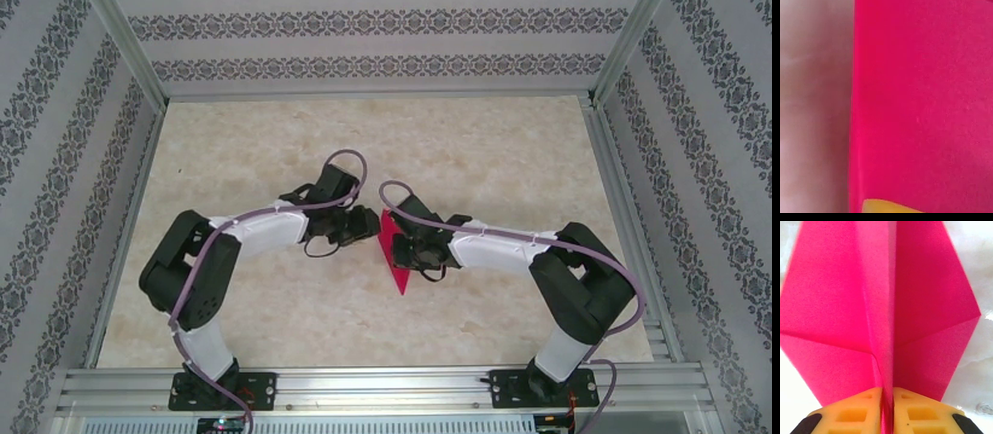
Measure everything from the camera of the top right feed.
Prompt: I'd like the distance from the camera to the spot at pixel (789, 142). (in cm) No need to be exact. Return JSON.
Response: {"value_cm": 13}

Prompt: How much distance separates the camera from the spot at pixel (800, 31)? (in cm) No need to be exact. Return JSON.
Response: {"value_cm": 12}

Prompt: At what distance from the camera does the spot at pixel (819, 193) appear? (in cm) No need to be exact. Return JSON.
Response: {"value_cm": 15}

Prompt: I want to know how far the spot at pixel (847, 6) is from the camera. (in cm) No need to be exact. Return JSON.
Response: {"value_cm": 13}

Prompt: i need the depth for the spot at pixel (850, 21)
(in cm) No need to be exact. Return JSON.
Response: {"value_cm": 14}

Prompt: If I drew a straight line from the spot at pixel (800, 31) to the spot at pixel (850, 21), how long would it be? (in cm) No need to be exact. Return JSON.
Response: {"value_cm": 2}

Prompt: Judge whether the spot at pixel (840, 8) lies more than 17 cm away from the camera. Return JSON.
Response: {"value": false}

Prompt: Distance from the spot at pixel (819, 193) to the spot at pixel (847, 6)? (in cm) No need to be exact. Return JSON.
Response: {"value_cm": 7}

